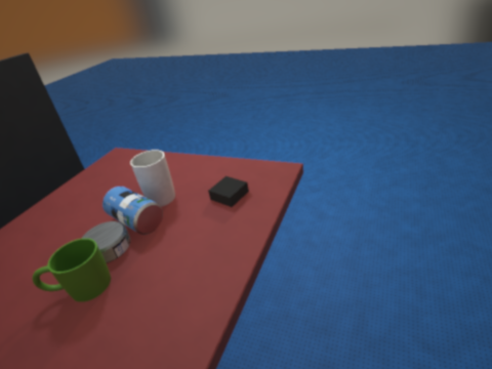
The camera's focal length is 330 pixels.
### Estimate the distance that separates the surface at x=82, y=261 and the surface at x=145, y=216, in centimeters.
13

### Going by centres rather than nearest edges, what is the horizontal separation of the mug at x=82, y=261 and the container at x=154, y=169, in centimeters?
24

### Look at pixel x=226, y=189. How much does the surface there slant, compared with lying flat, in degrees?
0

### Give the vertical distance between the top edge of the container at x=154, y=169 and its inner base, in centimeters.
10

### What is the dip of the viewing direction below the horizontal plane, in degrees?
34

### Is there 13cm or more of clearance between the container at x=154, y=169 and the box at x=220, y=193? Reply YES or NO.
NO

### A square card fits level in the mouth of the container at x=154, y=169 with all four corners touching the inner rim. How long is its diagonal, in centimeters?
7

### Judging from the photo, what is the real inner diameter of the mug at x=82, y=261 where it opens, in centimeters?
7

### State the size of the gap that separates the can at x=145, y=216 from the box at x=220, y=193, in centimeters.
10

